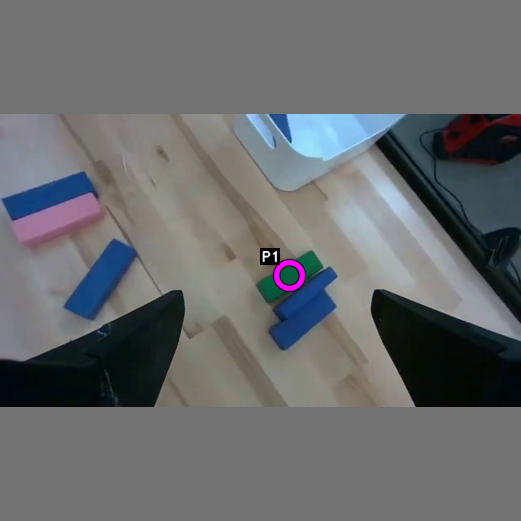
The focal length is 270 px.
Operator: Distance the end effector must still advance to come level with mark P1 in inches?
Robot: 7 in
